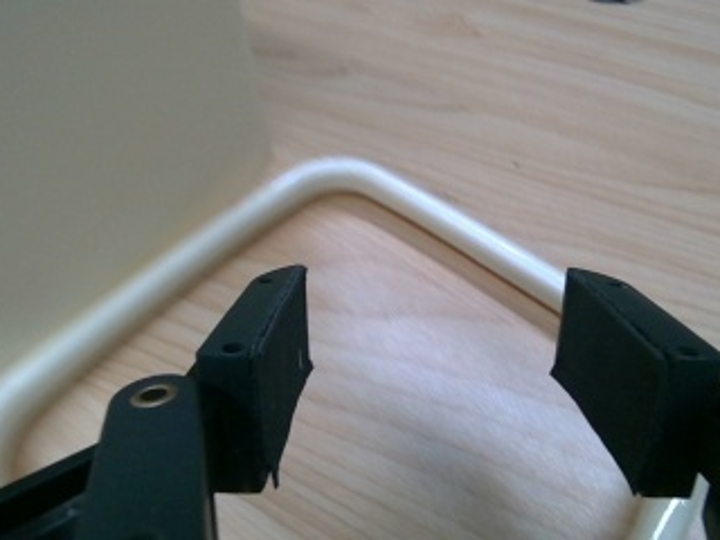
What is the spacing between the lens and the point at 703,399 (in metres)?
0.07

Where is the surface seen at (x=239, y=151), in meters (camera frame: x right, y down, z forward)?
(-0.046, -0.046, 0.192)

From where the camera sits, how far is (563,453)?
0.13m

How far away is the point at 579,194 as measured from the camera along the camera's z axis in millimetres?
188

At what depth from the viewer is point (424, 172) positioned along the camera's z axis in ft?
0.66

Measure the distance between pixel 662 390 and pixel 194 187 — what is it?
162mm

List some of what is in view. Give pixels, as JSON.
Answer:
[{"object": "bucket wall", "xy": [73, 158]}]

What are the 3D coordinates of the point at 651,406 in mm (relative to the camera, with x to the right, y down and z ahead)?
(43, 20, 69)

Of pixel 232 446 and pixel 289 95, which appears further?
pixel 289 95

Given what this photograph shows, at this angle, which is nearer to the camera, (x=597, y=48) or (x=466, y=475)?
(x=466, y=475)

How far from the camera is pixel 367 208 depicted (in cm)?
19.3

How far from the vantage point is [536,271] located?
0.550 ft

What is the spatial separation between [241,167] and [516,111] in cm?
12.5

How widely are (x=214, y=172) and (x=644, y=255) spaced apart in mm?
161

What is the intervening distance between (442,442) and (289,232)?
0.10m

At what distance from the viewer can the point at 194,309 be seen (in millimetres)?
172

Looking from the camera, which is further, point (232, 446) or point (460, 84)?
point (460, 84)

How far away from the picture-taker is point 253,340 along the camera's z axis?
75 mm
